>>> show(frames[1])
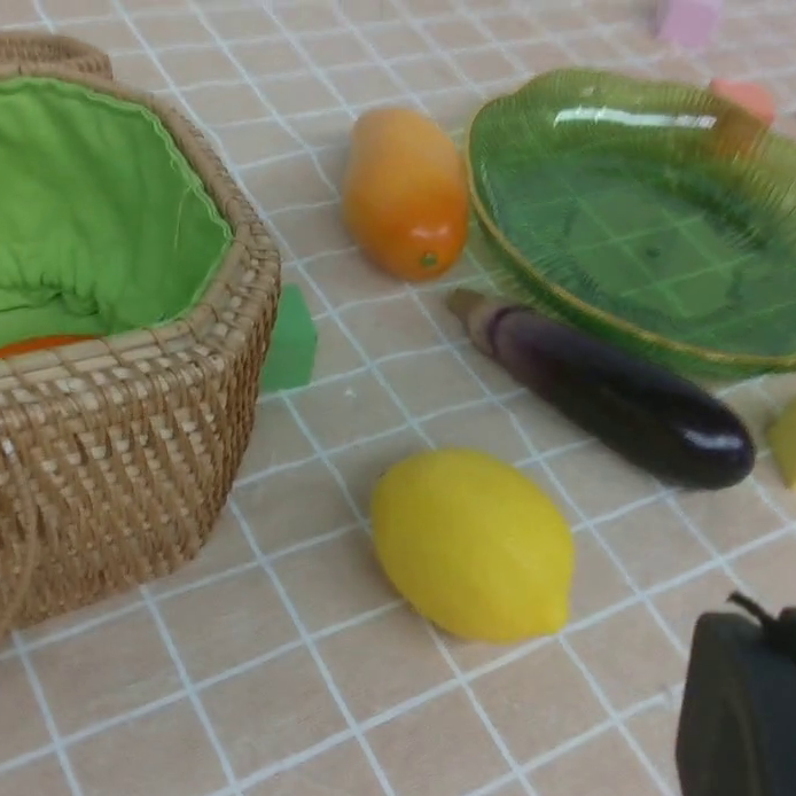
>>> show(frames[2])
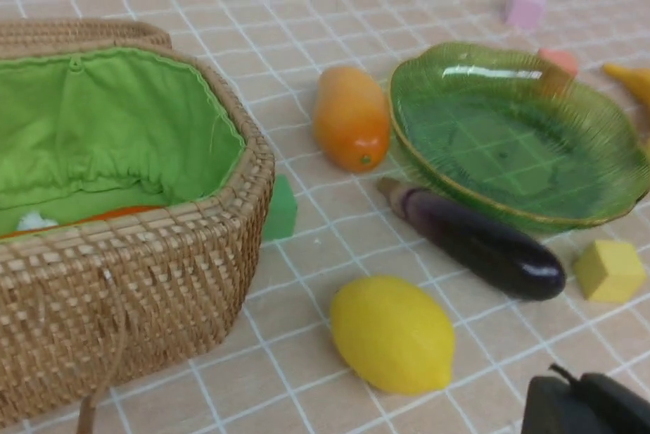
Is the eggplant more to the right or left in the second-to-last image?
right
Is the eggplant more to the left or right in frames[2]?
right
